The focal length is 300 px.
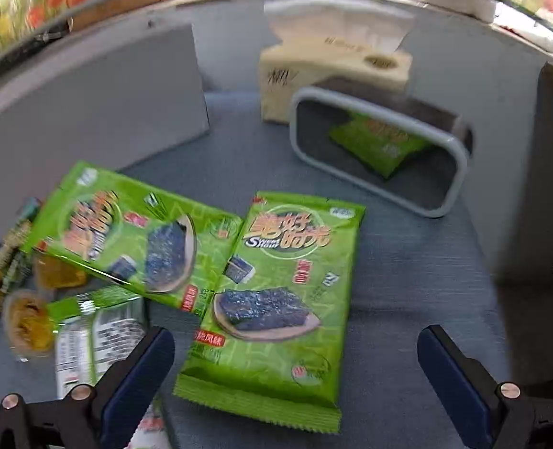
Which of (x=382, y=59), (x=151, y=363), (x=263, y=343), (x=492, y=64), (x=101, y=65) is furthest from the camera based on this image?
(x=492, y=64)

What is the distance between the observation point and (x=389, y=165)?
192mm

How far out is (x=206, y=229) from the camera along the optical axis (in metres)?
0.180

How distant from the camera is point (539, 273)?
28.03 inches

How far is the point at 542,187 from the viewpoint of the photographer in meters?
0.468

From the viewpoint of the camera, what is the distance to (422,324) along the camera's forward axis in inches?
5.88

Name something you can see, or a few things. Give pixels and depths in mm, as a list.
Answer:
- grey-rimmed container [382, 153]: 190 mm

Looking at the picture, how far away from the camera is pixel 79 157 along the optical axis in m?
0.224

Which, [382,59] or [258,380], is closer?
[258,380]

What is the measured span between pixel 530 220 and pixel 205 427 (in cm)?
82.2

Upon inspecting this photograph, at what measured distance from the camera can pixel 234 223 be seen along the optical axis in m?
0.187

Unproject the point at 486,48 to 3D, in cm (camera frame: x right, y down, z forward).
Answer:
(32.0, -28.6, 31.0)

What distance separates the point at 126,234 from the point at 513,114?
1.951ft

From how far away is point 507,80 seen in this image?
13.21 inches

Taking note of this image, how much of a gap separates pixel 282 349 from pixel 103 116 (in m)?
0.236

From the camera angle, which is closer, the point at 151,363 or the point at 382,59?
the point at 151,363

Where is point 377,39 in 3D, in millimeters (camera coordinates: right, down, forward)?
(88, -171, 219)
